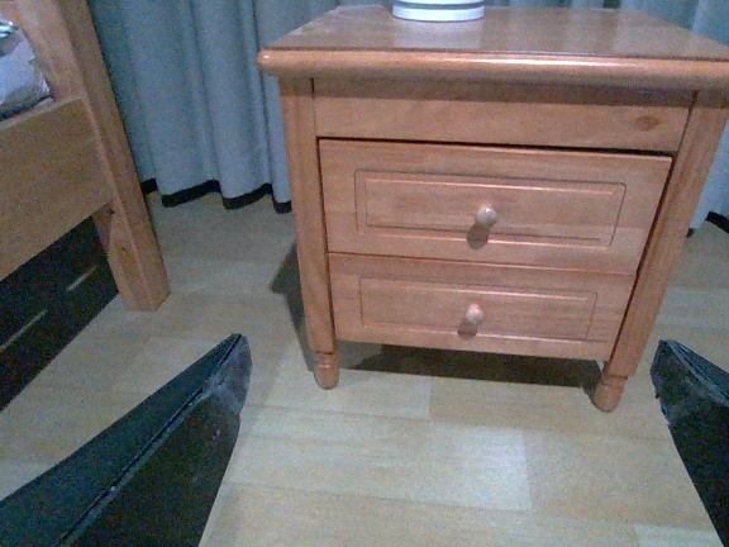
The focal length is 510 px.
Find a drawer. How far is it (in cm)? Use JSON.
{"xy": [566, 208], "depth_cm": 54.5}
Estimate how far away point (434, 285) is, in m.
0.62
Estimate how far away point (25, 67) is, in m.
0.63
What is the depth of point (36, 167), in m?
0.62
